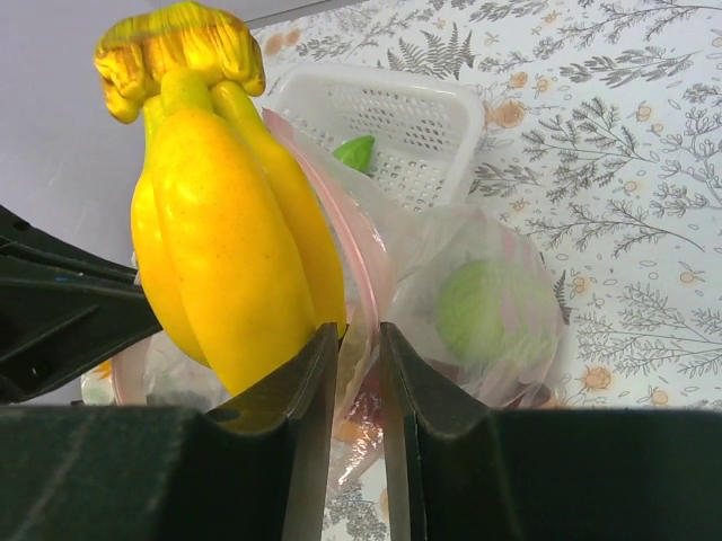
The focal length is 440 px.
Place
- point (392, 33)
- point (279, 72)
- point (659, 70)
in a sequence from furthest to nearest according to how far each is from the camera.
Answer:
1. point (279, 72)
2. point (392, 33)
3. point (659, 70)

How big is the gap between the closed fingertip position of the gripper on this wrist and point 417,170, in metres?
0.379

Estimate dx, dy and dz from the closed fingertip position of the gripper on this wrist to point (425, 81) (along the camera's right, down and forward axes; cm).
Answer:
(5.9, -19.2, 24.4)

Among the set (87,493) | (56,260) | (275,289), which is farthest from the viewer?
(56,260)

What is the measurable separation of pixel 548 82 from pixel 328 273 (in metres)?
0.399

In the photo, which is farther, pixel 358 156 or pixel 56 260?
pixel 358 156

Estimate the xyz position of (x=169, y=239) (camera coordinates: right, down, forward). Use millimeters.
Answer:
(-54, -10, 125)

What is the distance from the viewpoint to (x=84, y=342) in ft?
0.660

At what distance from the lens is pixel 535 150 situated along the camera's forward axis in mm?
435

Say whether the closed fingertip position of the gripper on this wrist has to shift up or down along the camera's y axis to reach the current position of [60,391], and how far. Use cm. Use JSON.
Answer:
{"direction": "down", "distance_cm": 19.1}

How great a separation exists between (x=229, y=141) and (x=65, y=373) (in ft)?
0.480

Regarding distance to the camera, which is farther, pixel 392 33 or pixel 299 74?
pixel 392 33

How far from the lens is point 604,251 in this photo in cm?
38.4

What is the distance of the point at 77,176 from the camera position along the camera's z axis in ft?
2.452

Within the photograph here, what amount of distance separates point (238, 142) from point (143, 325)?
11.4 cm

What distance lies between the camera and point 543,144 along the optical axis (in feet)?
1.413

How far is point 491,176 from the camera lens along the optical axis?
454 mm

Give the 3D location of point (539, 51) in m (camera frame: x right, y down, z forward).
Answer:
(0.183, -0.231, 0.451)

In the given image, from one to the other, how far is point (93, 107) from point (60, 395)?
512mm

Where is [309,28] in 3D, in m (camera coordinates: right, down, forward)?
(-0.077, -0.368, 0.655)

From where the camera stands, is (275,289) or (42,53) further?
(42,53)

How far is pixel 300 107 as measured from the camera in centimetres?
51.5

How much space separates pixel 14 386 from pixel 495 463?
0.232 meters

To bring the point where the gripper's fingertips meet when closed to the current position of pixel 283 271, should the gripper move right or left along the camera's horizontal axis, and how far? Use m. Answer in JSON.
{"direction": "left", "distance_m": 0.021}

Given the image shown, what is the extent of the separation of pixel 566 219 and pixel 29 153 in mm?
778

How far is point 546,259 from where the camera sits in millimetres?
410

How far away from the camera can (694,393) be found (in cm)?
33.1
